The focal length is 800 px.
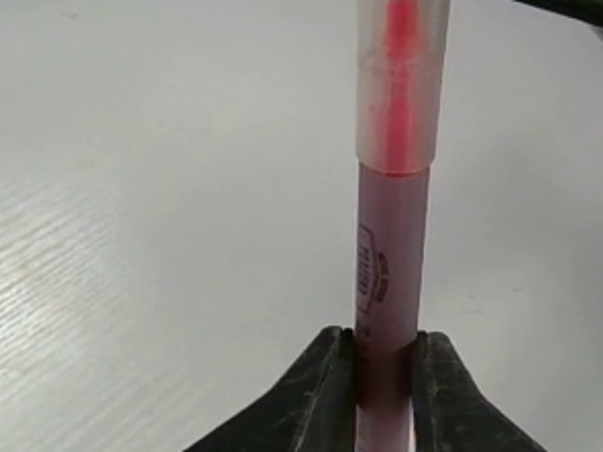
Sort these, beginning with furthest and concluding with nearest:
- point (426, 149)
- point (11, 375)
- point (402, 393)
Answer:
point (11, 375) → point (402, 393) → point (426, 149)

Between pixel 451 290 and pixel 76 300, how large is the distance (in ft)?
0.64

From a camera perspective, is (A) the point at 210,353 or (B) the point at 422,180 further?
(A) the point at 210,353

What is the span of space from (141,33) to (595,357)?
30.9 cm

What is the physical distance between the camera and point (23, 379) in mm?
299

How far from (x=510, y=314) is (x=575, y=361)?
0.162ft

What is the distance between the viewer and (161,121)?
395 millimetres

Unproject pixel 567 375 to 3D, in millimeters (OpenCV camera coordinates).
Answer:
(149, 84, 431)

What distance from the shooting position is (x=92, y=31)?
1.333 ft

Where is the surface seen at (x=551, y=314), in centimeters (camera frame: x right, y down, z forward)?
(14.6, 5.2, 45.2)

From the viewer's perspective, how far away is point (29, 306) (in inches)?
12.41

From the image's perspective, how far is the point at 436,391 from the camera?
0.10 metres

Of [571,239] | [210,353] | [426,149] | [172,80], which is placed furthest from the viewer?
[571,239]

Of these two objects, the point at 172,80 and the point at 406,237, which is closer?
the point at 406,237

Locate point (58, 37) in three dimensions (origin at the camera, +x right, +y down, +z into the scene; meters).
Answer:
(-0.112, -0.087, 0.394)

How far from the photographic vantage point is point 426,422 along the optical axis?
0.311ft

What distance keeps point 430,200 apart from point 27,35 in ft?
0.73

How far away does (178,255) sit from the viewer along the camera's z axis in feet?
1.17

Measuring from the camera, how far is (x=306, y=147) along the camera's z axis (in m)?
0.43

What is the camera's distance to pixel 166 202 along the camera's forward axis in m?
0.37

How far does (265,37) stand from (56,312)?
215 millimetres

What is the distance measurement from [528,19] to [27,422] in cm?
49.5

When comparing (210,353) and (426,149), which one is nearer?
(426,149)
